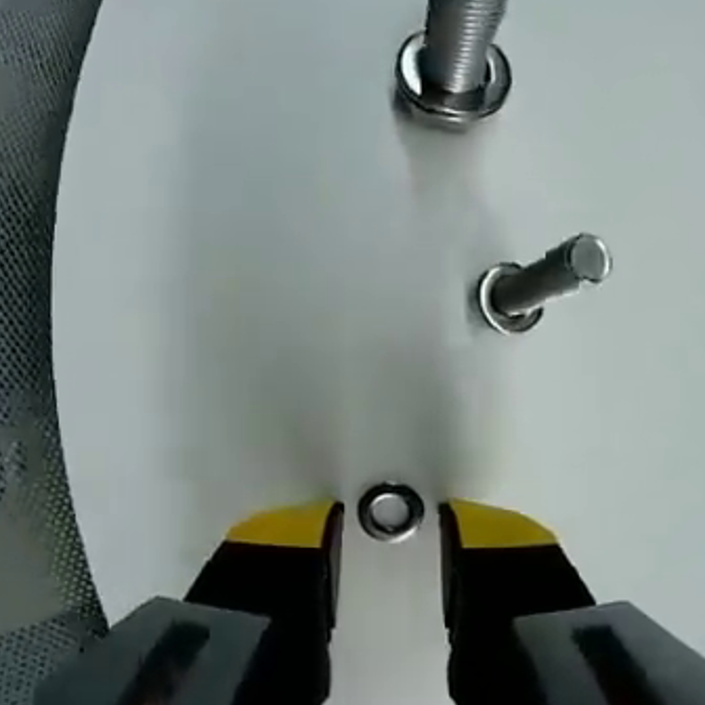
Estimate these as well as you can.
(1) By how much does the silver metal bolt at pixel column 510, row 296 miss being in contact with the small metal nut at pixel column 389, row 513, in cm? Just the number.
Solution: 5.2
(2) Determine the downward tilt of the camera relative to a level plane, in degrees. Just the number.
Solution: 87
